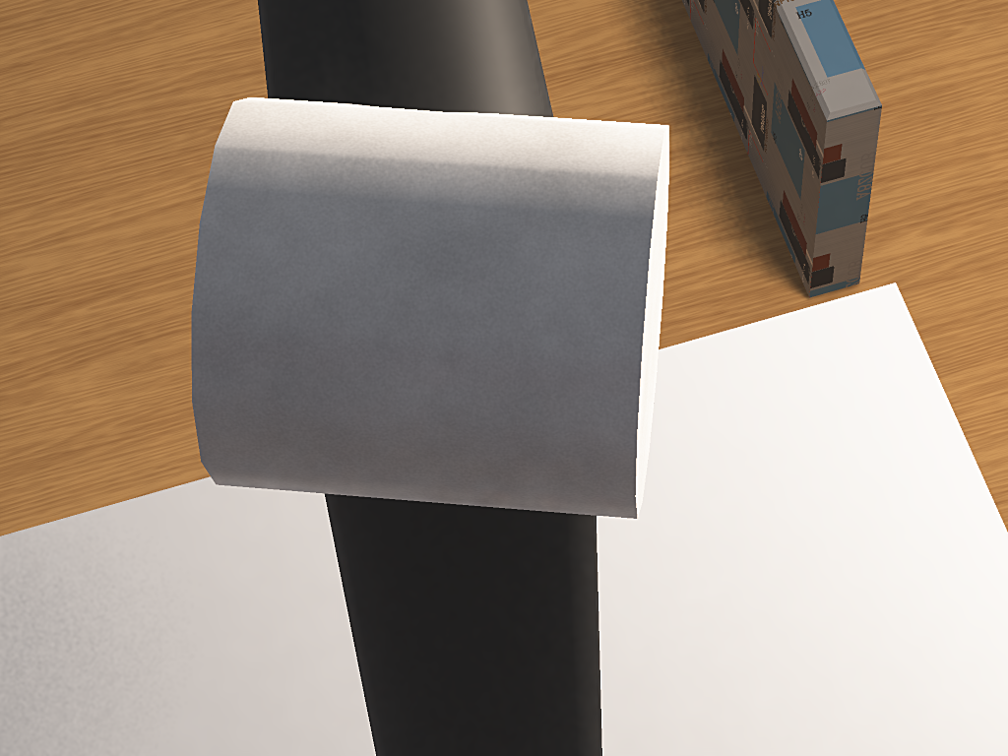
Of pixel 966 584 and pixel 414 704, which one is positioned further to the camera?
pixel 966 584

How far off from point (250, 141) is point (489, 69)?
73 mm

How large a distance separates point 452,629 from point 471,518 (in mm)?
59

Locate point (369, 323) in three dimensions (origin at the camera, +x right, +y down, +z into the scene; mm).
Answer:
(-30, -12, 607)

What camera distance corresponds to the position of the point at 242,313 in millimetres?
610

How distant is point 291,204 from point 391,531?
0.339 ft

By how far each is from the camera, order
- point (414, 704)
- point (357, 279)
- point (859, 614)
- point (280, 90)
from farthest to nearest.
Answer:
point (859, 614), point (414, 704), point (280, 90), point (357, 279)

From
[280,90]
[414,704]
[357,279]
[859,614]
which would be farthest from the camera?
[859,614]

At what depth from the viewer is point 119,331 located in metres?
2.449

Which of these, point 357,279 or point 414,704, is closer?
point 357,279

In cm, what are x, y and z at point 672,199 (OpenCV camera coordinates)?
(15.3, -16.2, 249.5)

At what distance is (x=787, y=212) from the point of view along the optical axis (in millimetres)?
2420

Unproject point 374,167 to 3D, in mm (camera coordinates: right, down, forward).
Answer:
(-29, -47, 617)

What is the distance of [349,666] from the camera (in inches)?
49.38

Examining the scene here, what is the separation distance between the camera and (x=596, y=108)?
2.549 meters

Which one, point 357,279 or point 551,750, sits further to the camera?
point 551,750

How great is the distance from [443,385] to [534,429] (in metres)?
0.022

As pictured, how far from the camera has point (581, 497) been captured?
630 mm

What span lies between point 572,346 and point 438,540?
93mm

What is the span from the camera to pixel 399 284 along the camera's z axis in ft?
1.991

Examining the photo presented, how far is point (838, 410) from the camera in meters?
1.311

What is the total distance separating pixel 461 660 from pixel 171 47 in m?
1.937

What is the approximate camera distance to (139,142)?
8.374 ft
